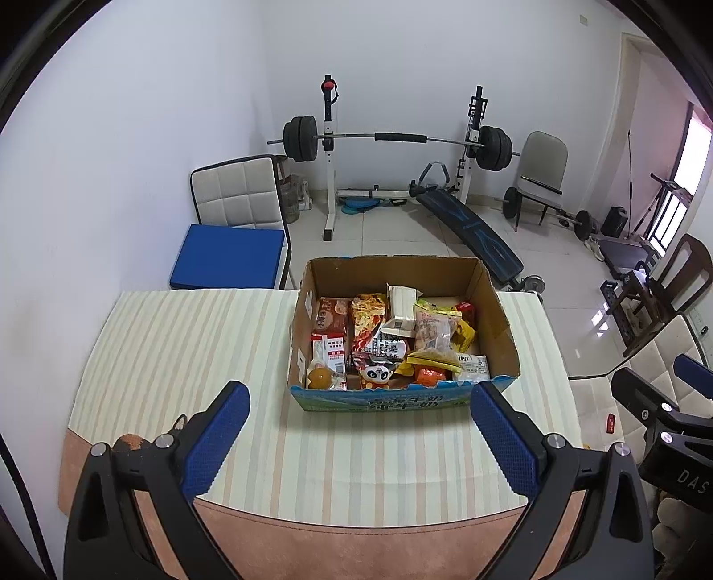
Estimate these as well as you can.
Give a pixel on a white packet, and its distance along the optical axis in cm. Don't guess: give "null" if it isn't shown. column 401, row 308, 44.4 cm
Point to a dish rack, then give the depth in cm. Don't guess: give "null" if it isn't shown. null
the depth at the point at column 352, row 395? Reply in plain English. In camera coordinates, the point at column 352, row 395 has a depth of 33.1 cm.
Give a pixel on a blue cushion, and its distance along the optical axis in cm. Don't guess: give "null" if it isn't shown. column 227, row 263, 98.4 cm
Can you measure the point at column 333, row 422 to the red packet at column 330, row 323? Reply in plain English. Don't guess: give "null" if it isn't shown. Straight-line distance, the point at column 333, row 422 to the red packet at column 330, row 323: 17.1 cm.
